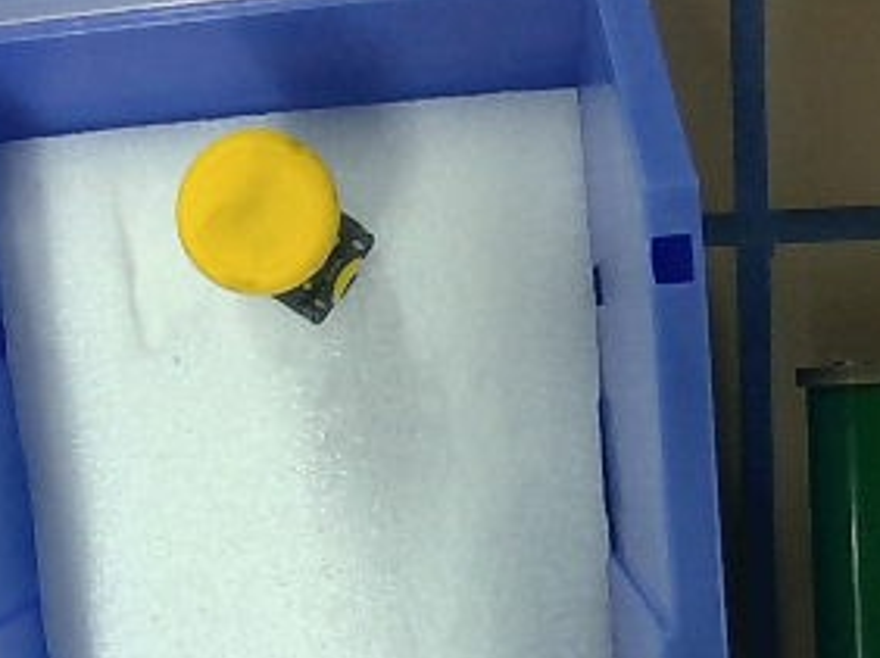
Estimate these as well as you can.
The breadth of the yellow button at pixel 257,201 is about 0.04 meters.
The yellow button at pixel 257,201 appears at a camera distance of 0.33 meters.
